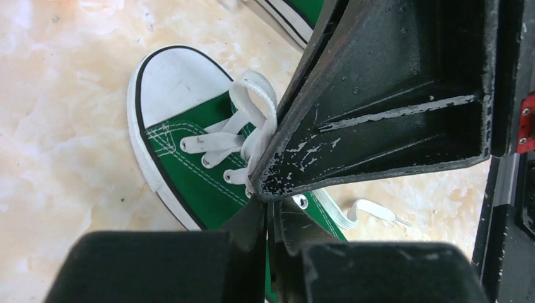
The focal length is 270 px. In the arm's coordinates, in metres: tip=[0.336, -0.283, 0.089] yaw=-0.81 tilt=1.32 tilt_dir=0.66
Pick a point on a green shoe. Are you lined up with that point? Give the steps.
Green shoe: pixel (181, 108)
Spot straight below the gripper: (271, 187)
Error right in the picture ≈ -0.053 m
Error up in the picture ≈ 0.053 m
Picture right, in the arm's axes = (cos(yaw), sin(yaw)) = (cos(-0.81), sin(-0.81)) = (0.689, -0.724)
Picture up, in the arm's axes = (-sin(yaw), cos(yaw)) = (0.724, 0.689)
Move = error right · picture right + error up · picture up = -0.053 · (0.689, -0.724) + 0.053 · (0.724, 0.689) = (0.002, 0.075) m
New position = tip + move = (0.336, -0.283) + (0.002, 0.075) = (0.338, -0.208) m
Distance to move = √(0.002² + 0.075²) = 0.075 m
Lined up (within 0.02 m)? 0.075 ≥ 0.02, so no
